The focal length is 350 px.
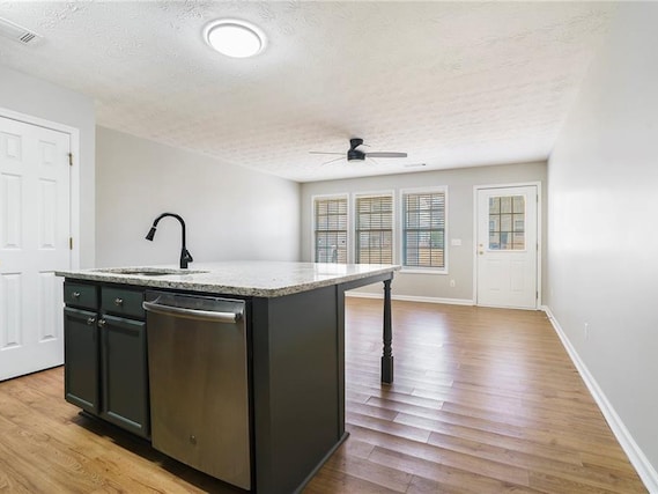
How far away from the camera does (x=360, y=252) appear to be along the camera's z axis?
7.29 metres

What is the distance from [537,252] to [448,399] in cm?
429

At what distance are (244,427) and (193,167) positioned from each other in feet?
15.1

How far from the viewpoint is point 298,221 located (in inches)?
309

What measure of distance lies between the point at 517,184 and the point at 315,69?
4544 mm

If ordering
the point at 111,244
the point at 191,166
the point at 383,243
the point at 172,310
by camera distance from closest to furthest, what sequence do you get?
1. the point at 172,310
2. the point at 111,244
3. the point at 191,166
4. the point at 383,243

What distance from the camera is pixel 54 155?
3.02 m

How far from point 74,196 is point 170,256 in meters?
1.83

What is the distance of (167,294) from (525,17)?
8.32 ft

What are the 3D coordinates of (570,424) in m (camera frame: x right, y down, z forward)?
(1.45, 1.06, 2.13)

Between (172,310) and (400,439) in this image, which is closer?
(172,310)

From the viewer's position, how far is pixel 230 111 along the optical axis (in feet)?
11.9

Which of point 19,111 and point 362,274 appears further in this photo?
point 19,111

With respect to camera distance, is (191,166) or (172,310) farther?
(191,166)

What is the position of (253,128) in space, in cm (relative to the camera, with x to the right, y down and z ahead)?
(-90, -140, 416)

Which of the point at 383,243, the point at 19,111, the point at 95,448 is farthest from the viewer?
the point at 383,243

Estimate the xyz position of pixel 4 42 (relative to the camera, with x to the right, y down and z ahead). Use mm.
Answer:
(-2243, -1412, 2391)

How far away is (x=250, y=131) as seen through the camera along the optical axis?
425cm

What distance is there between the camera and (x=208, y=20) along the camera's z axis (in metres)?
2.11

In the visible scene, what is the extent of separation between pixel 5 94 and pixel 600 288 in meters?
4.58

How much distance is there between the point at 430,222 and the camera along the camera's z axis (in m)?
6.66

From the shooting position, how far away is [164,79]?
289cm

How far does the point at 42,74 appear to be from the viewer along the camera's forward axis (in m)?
2.84
